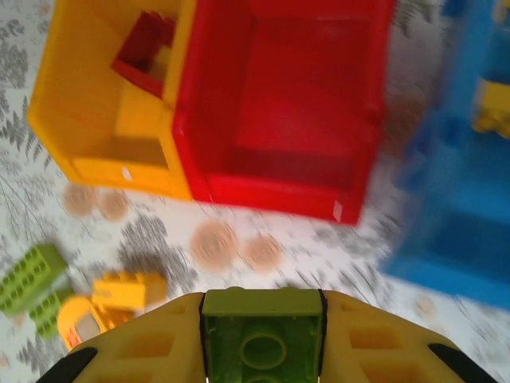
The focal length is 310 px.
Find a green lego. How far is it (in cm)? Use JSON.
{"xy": [41, 265], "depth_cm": 27.3}
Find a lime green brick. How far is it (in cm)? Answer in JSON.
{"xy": [43, 314], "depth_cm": 26.8}
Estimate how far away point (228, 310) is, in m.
0.076
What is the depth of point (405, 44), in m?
0.240
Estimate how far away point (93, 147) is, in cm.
27.5
